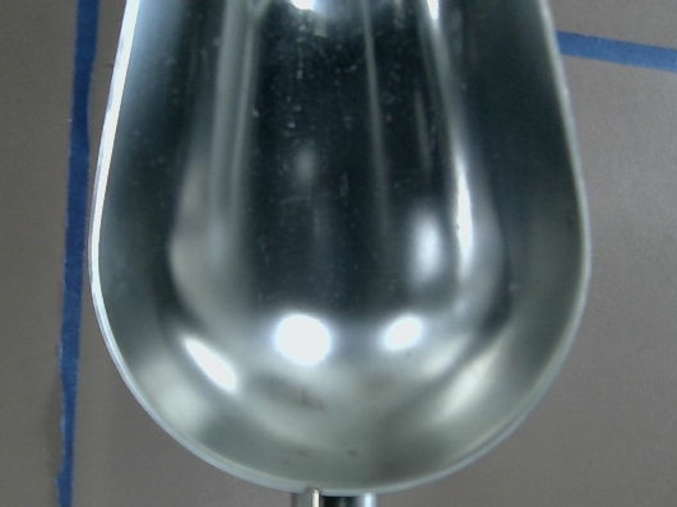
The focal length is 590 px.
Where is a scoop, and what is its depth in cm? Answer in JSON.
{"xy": [341, 238], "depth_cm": 15.9}
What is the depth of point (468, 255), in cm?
16.3
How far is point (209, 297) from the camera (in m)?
0.157
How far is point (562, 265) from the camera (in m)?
0.159
